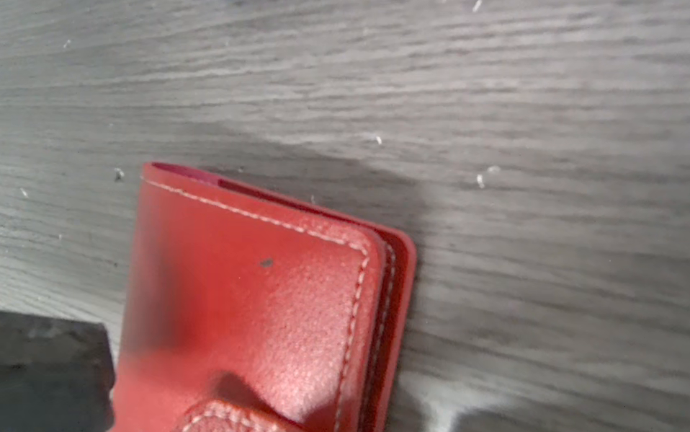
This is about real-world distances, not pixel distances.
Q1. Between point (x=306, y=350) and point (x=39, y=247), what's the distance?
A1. 13.7 cm.

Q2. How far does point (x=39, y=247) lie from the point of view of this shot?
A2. 18.3 cm.

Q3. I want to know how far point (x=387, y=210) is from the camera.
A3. 10.3 cm.

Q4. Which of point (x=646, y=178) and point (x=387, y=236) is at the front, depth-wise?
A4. Point (x=646, y=178).

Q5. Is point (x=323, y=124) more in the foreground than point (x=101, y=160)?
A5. Yes.

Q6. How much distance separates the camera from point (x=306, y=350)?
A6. 9.5 cm.

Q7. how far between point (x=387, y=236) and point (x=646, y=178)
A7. 4.8 cm.

